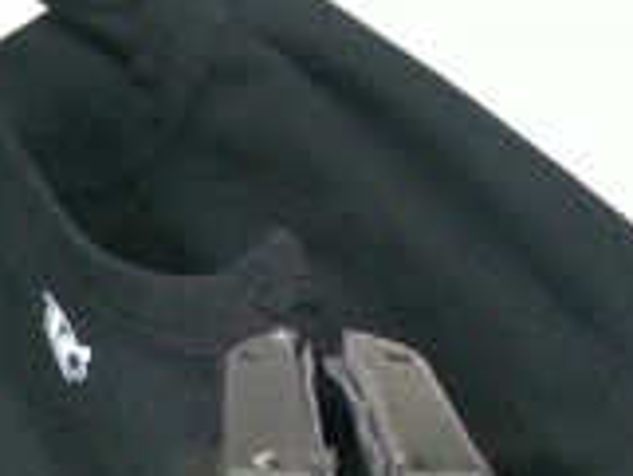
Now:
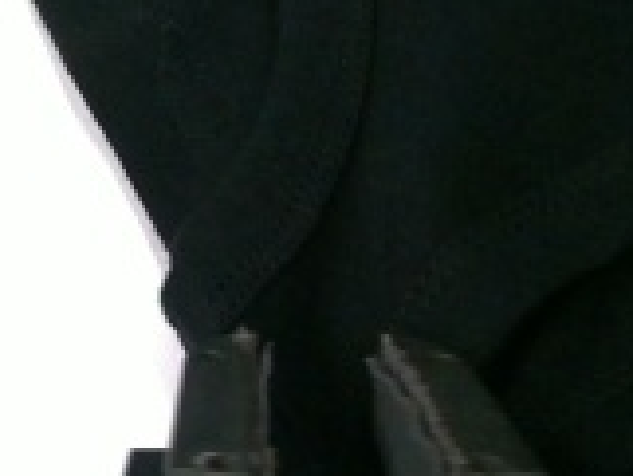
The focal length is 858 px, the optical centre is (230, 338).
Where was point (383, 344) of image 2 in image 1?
on the gripper
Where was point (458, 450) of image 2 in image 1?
on the gripper
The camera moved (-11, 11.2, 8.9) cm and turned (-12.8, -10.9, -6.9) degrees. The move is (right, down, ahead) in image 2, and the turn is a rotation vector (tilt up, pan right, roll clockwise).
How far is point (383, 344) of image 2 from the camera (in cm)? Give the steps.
Match in image 1: it moves with the camera, so can't triangulate
Depth by eye ~ 10.1 cm
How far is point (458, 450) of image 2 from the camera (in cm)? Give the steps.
Match in image 1: it moves with the camera, so can't triangulate
Depth by eye ~ 7.4 cm
